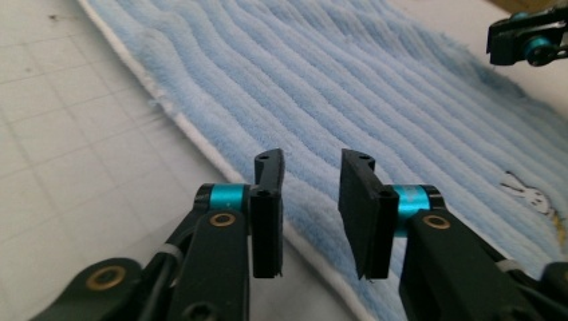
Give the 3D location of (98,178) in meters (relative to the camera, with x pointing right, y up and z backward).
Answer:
(-0.072, -0.007, -0.112)

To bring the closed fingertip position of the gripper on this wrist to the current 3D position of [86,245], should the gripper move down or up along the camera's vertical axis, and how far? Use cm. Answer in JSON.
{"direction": "down", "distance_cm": 2.1}

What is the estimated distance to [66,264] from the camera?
0.093m

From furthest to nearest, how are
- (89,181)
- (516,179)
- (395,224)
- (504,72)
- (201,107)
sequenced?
1. (504,72)
2. (516,179)
3. (201,107)
4. (89,181)
5. (395,224)

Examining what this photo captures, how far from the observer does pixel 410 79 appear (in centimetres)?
21.7

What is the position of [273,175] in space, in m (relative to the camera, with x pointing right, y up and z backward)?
(-0.003, -0.004, -0.082)

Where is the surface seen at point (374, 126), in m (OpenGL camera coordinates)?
(0.053, 0.020, -0.172)

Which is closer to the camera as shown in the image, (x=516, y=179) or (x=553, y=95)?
(x=516, y=179)

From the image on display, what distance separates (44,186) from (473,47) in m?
0.359

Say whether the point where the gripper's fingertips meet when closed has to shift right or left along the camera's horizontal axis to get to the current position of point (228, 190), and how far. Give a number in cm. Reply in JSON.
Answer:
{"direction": "left", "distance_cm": 2.5}

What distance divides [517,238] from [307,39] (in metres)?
0.173

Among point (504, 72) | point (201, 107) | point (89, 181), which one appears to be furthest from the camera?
point (504, 72)

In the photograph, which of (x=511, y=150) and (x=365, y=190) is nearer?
(x=365, y=190)

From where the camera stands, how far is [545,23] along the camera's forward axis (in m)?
0.207

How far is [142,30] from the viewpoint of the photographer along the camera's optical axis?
163 mm

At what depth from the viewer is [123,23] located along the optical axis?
0.163m

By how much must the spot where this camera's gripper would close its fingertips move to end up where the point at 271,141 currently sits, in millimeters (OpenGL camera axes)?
(-16, 17, -30)

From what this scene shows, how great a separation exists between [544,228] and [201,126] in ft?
0.635

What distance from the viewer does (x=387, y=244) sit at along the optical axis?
2.98 inches

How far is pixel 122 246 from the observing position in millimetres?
100

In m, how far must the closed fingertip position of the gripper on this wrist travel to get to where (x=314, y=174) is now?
0.026

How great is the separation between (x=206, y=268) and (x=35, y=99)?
12.5cm

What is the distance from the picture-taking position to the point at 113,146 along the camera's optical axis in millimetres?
121

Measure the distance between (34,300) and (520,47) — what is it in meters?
0.303

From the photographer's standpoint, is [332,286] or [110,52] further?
[110,52]

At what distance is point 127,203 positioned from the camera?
10.9cm

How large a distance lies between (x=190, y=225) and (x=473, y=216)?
144mm
